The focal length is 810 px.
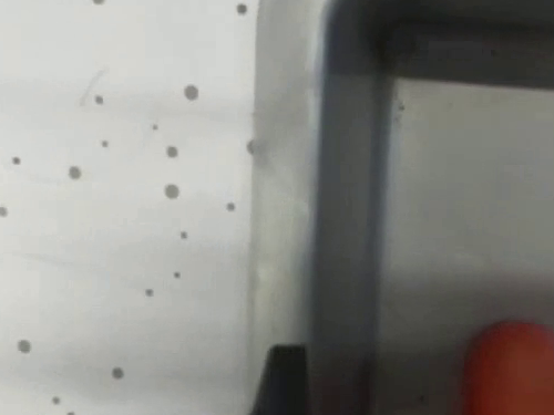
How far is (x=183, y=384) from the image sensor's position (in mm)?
199

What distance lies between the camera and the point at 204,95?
189 mm

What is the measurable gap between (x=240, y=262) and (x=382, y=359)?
61 millimetres

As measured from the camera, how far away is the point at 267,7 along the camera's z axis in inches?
7.11

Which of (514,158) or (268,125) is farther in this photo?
(514,158)

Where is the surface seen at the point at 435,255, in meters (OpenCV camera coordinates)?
(0.044, 0.013, 0.222)

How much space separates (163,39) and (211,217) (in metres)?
0.041

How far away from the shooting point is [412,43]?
0.707 ft

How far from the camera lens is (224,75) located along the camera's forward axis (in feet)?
0.615

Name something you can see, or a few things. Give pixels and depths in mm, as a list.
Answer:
- grey sink (293, 159): 183 mm
- red sauce bottle (526, 402): 164 mm

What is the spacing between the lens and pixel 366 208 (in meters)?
0.219

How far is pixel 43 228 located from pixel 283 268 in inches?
2.33

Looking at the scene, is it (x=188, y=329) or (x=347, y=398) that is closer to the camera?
(x=188, y=329)

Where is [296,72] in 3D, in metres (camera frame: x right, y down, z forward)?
(0.005, -0.029, 0.181)

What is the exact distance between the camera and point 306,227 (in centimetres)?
18.5

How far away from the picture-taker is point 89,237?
0.658 feet

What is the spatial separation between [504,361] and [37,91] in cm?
12.6
